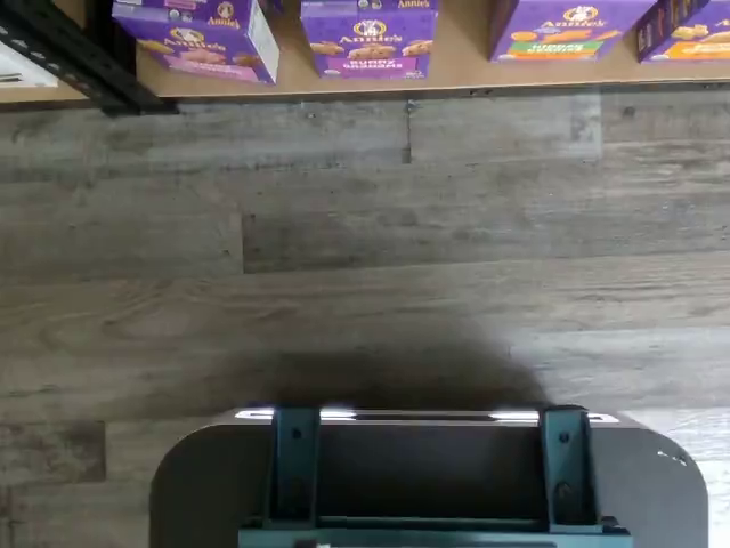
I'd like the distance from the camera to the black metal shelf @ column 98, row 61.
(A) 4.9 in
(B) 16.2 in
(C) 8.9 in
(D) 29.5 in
D
